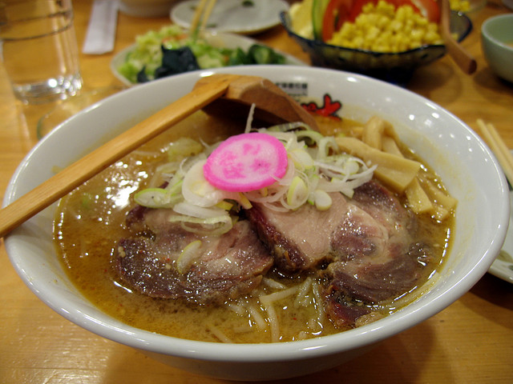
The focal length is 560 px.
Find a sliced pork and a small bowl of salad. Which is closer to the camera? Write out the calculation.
Sliced pork: pixel (348, 248), depth: about 26.0 cm
Small bowl of salad: pixel (189, 54), depth: about 45.3 cm
Comparison: 26.0 < 45.3
Closer: sliced pork
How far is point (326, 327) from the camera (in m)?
0.242
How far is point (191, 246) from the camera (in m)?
0.260
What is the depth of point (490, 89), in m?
0.436
